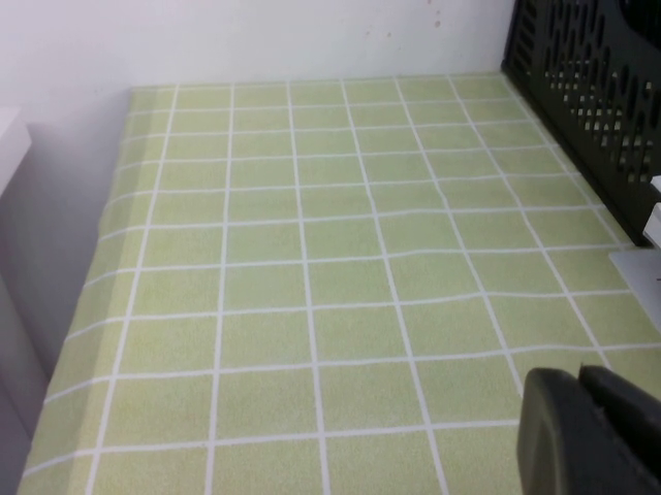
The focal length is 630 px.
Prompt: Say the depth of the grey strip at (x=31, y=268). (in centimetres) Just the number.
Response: 64.6

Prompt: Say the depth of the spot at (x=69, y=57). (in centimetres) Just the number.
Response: 52.5

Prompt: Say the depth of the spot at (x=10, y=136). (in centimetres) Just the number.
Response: 52.1

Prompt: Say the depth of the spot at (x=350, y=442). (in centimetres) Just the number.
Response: 28.5

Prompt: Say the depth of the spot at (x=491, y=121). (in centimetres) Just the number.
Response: 51.5

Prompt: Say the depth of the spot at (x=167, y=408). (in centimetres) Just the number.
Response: 29.8

